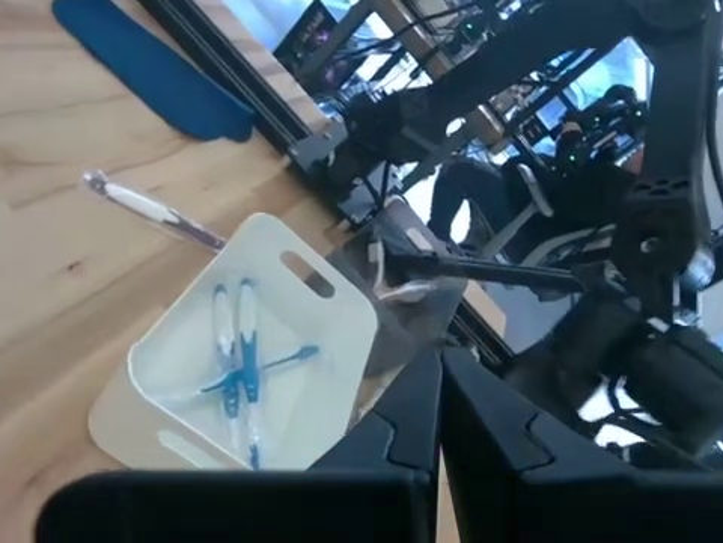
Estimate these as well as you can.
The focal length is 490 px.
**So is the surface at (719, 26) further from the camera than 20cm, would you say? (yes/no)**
yes

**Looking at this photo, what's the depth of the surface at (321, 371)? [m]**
about 0.438m

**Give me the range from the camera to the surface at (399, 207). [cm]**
about 61.9cm

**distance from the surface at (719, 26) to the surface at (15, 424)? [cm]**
about 54.0cm

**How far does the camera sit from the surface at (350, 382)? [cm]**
about 37.4cm

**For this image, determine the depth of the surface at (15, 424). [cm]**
about 28.3cm

